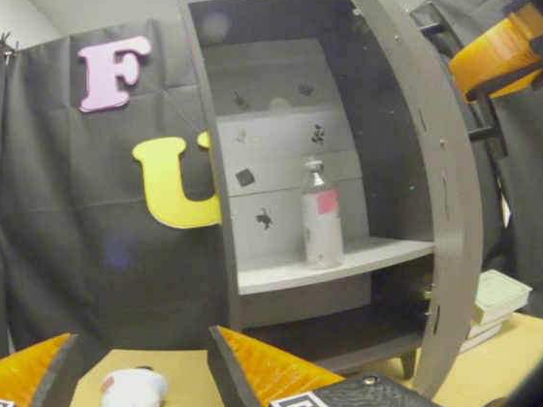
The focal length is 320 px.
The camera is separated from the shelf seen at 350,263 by 21.4 inches.
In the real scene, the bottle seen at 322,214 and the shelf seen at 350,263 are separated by 4.6 inches, point to point.
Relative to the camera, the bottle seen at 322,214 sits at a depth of 20.6 inches.
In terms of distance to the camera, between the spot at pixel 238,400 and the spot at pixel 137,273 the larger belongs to the spot at pixel 137,273.
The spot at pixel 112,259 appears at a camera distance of 34.2 inches.
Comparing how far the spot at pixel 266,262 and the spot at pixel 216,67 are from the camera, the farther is the spot at pixel 216,67.
